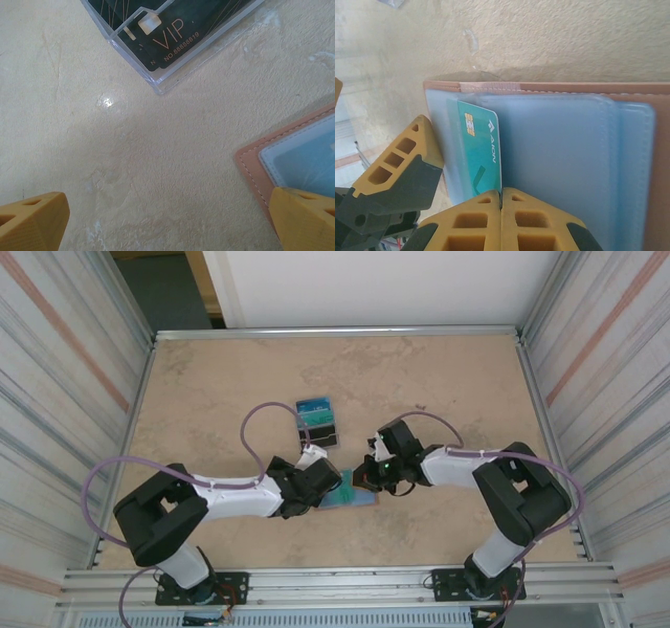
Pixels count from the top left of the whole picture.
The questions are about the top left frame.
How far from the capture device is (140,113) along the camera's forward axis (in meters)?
0.14

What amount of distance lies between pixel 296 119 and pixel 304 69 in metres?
0.03

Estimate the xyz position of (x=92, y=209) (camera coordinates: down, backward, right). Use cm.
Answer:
(6.0, -14.2, -5.1)

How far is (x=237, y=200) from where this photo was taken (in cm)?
10.6

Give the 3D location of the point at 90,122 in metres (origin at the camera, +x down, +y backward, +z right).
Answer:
(-0.001, -0.158, -0.058)

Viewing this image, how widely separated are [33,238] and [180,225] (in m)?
0.07

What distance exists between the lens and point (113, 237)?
0.430 ft

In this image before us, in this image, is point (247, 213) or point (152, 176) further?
point (152, 176)

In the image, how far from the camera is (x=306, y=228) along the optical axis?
7.1cm

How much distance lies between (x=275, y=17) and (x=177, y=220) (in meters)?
0.13

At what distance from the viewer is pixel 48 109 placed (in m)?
0.18

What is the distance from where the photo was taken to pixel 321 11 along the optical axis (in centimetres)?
10.7

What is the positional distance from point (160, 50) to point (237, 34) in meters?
0.05

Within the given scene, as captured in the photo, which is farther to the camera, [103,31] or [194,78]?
[194,78]

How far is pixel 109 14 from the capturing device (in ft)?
0.35

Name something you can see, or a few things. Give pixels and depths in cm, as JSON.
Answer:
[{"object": "black VIP card", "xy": [167, 37], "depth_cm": 11.7}]

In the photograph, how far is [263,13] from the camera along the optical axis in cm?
11.8
